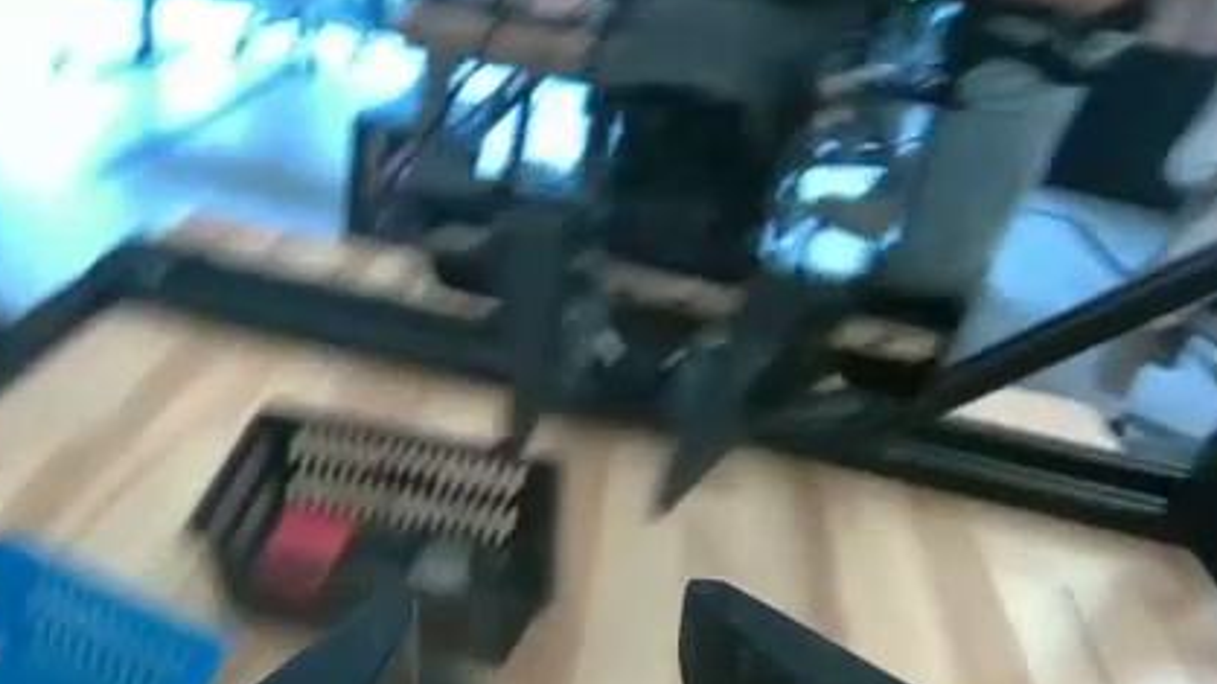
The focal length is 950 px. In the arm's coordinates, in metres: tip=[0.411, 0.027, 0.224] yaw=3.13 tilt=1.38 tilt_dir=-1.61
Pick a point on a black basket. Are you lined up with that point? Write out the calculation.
Black basket: at (478, 609)
Spot straight below the gripper: below the image
Gap right in the image ≈ 0.014 m
Gap up in the image ≈ 0.217 m
Image right, in the arm's axes = (cos(yaw), sin(yaw)) = (cos(3.13), sin(3.13)) = (-1.000, 0.012)
Image up, in the arm's axes = (-sin(yaw), cos(yaw)) = (-0.012, -1.000)
Move = gap right × image right + gap up × image up = 0.014 × (-1.000, 0.012) + 0.217 × (-0.012, -1.000) = (-0.017, -0.217) m
Target = tip + move = (0.411, 0.027) + (-0.017, -0.217) = (0.394, -0.190) m
Length of the move = √((-0.017)² + (-0.217)²) = 0.218 m
Lined up (within 0.02 m)? 0.218 ≥ 0.02, so no
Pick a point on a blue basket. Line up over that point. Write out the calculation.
Blue basket: at (39, 676)
Spot straight below the gripper: below the image
Gap right in the image ≈ -0.157 m
Gap up in the image ≈ 0.191 m
Image right, in the arm's axes = (cos(yaw), sin(yaw)) = (cos(3.13), sin(3.13)) = (-1.000, 0.012)
Image up, in the arm's axes = (-sin(yaw), cos(yaw)) = (-0.012, -1.000)
Move = gap right × image right + gap up × image up = -0.157 × (-1.000, 0.012) + 0.191 × (-0.012, -1.000) = (0.155, -0.193) m
Target = tip + move = (0.411, 0.027) + (0.155, -0.193) = (0.566, -0.166) m
Length of the move = √(0.155² + (-0.193)²) = 0.248 m
Lined up already (within 0.02 m)? 0.248 ≥ 0.02, so no
